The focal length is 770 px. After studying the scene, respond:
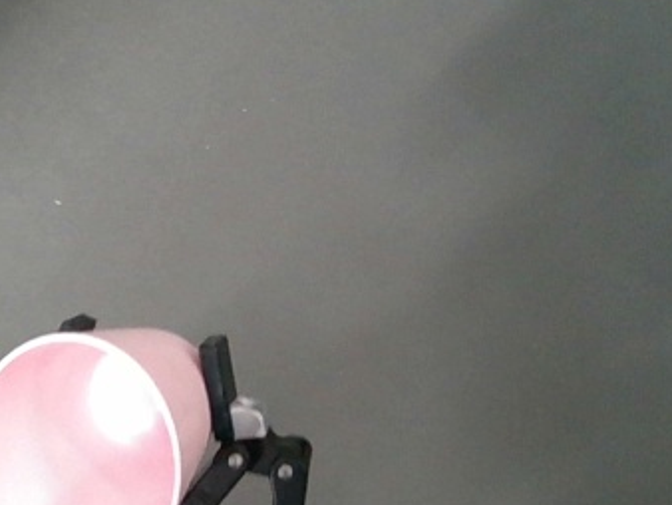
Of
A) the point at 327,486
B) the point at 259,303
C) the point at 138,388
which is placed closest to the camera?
the point at 138,388

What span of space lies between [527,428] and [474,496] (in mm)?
86

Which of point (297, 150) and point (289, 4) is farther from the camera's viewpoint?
point (297, 150)

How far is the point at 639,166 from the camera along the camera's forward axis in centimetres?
59.0

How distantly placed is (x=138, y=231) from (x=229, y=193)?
0.283ft

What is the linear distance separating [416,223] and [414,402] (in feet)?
0.539

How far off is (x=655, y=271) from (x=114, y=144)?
428 mm

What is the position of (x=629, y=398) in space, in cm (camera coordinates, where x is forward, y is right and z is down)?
(66.4, 23.8, 12.1)

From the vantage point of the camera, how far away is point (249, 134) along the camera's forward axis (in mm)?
593

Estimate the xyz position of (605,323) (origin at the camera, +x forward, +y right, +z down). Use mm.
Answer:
(639, 210, 57)

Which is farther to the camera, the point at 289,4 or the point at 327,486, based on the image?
the point at 327,486

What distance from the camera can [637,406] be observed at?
666mm

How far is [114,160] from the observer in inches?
23.85

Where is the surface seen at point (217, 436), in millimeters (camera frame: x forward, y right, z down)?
(278, -44, 68)

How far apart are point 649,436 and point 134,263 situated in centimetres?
45.7

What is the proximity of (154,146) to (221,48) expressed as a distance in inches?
3.68

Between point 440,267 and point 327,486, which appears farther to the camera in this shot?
point 327,486

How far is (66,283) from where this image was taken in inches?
25.64

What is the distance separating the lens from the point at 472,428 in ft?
2.241

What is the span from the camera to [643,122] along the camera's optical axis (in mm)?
578

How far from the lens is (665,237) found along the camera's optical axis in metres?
0.609

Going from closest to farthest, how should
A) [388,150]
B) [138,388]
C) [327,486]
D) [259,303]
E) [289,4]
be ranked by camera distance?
[138,388]
[289,4]
[388,150]
[259,303]
[327,486]

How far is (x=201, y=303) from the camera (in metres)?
0.651
